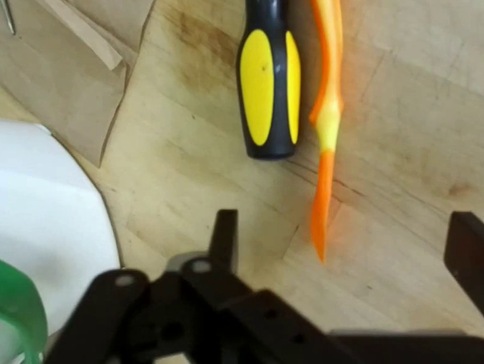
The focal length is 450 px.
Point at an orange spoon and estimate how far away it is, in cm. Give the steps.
Pixel: (323, 126)
Edges: (312, 111), (342, 110)
Size in the image = sqrt((342 - 312)**2 + (111 - 110)**2) = 30 px
True size ~ 1.4 cm
Depth = focal length * true size / size in the image = 450 * 1.4 / 30 = 21.0 cm
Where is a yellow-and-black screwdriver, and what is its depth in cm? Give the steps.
Pixel: (268, 60)
Edges: (237, 59), (298, 59)
Size in the image = 298 - 237 = 61 px
True size ~ 2.8 cm
Depth = focal length * true size / size in the image = 450 * 2.8 / 61 = 20.7 cm
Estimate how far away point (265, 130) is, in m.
0.21
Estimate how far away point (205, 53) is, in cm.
24.2
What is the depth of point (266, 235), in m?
0.25
